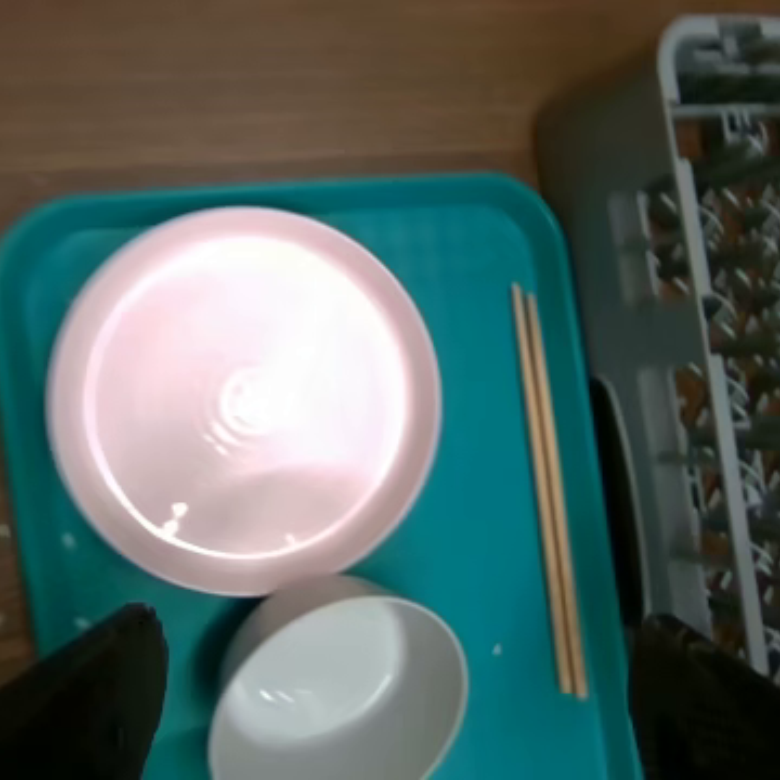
1. Say whether the white bowl at pixel <248, 388> is less than 150 millimeters from the pincer tips.
a. No b. Yes
a.
2. Work out how far the gripper fingertips are from the teal tray at pixel <458, 230>.
a. 581 millimeters b. 1003 millimeters c. 336 millimeters
c.
